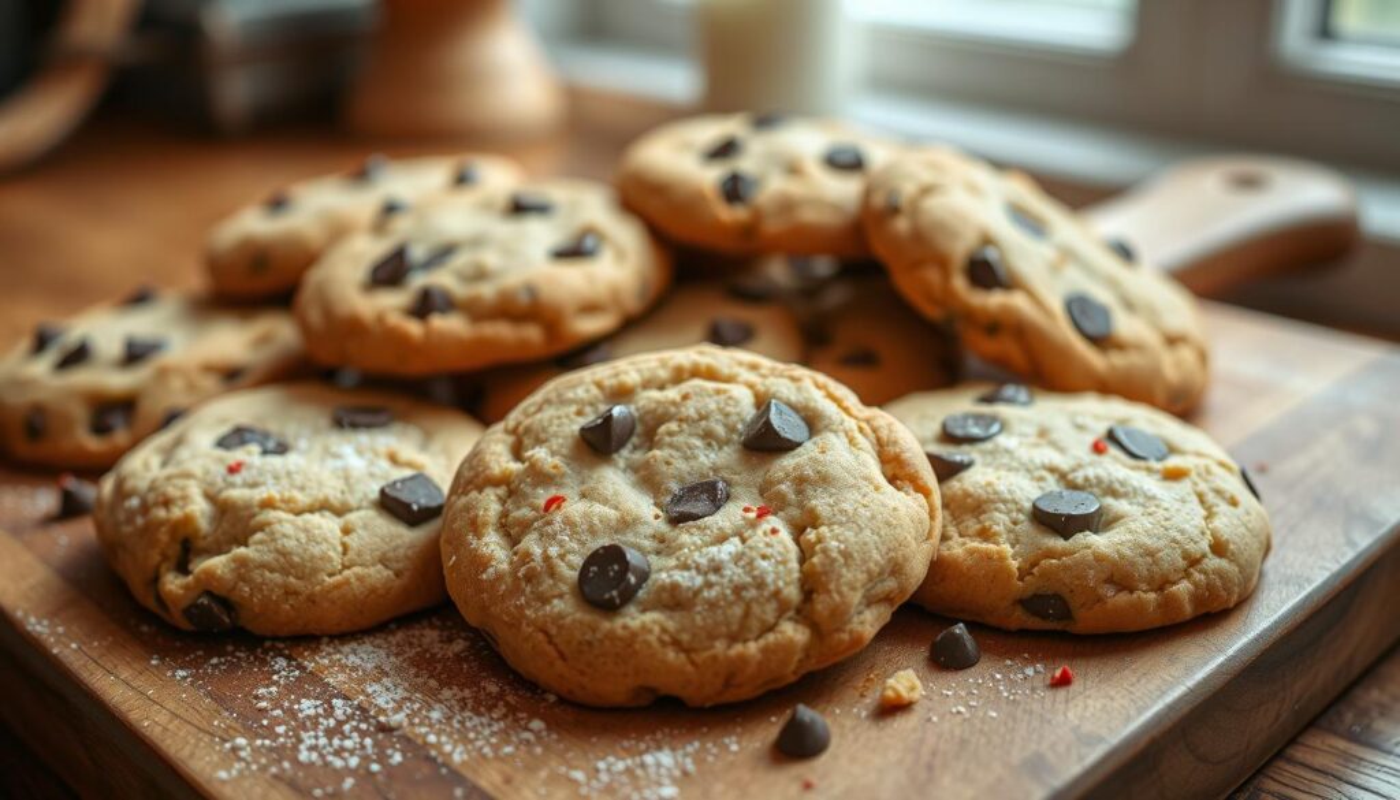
Input: How far does the cookie @ (687, 525) lie from the point of view of this shot?
Output: The z-distance from the camera to the cookie @ (687, 525) is 34.8 cm.
Input: i need the depth for the wooden board handle
Output: The wooden board handle appears at a camera distance of 48.6 cm.
Input: What is the true length of the cookie @ (687, 525), not its size in pixels?
Output: At full length, the cookie @ (687, 525) measures close to 8.1 cm.
